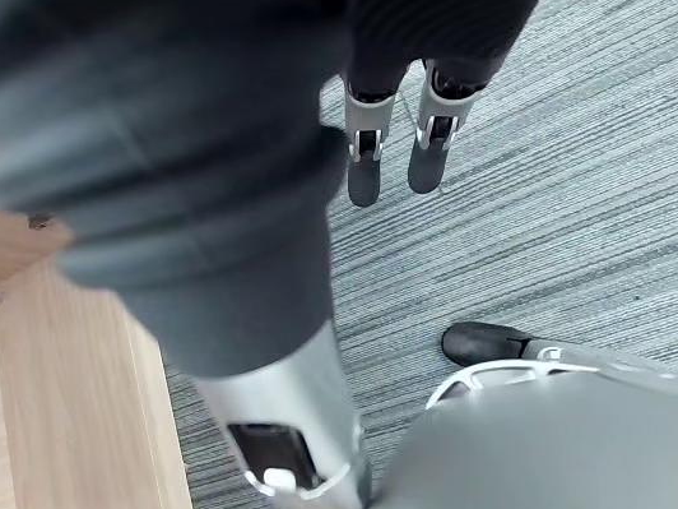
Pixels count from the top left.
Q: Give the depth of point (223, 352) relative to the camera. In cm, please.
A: 5.7
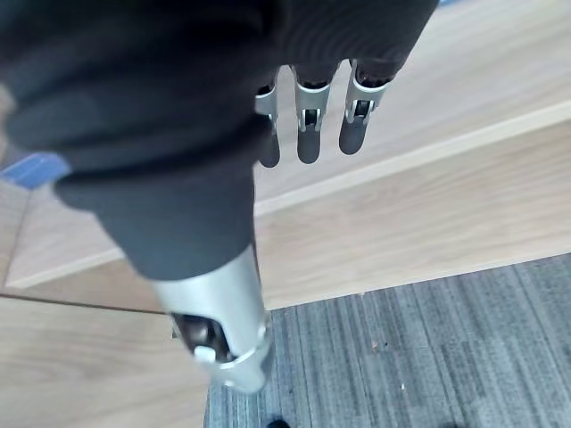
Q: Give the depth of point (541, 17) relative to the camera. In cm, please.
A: 17.7
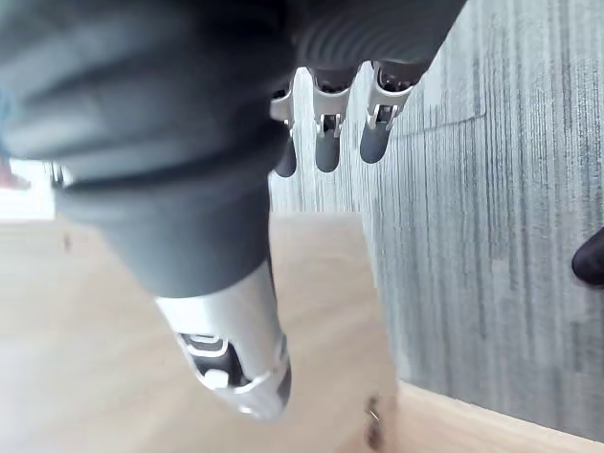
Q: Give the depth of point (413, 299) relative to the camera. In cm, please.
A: 68.9
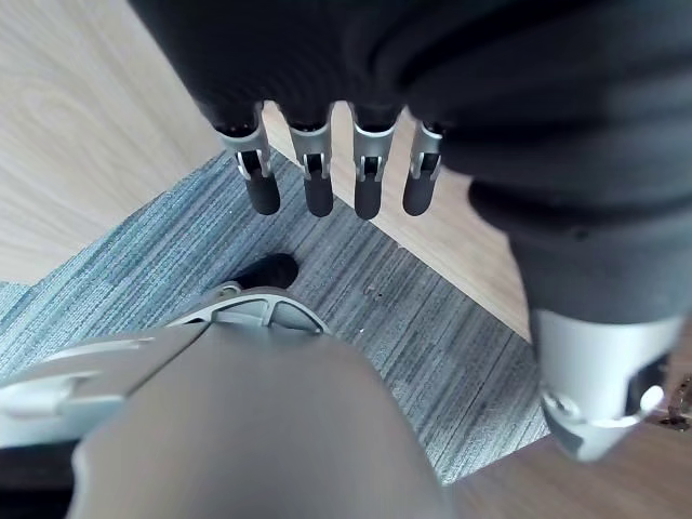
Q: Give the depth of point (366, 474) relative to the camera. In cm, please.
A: 7.8
